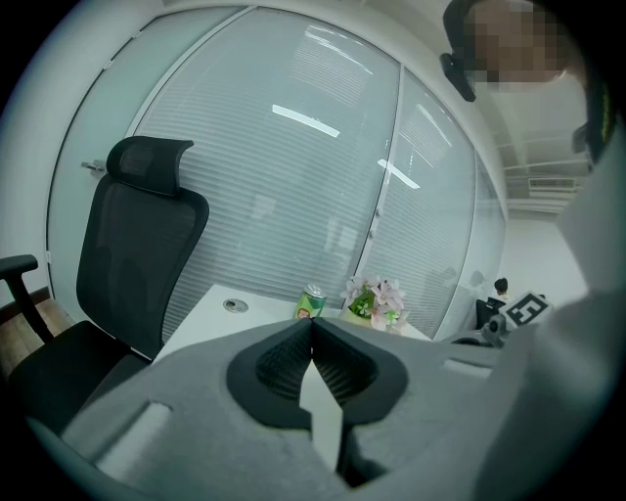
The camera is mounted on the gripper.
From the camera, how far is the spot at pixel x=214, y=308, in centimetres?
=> 30.2
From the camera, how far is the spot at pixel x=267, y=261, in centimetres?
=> 50.8
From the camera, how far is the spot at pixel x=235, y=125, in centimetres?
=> 39.4
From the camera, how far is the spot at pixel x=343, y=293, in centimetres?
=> 38.4
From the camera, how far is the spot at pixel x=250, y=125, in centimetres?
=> 40.9
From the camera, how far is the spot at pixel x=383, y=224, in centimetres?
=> 61.7
